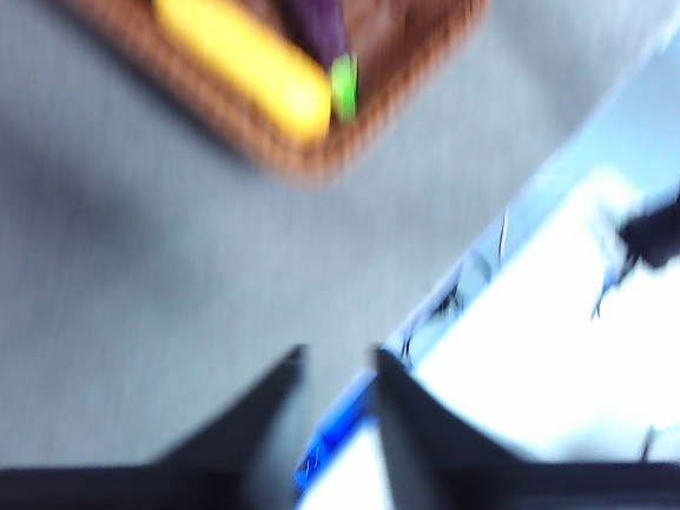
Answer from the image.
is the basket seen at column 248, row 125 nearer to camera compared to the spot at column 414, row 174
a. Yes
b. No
a.

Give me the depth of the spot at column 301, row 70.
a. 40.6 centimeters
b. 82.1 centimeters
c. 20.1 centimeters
a.

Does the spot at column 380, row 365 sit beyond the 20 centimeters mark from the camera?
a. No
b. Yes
a.

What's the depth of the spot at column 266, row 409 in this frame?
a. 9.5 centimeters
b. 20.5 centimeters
a.

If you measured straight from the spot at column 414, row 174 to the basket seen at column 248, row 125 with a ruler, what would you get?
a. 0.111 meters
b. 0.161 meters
b.

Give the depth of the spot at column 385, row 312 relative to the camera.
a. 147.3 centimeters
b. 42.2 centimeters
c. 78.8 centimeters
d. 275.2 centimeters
b.

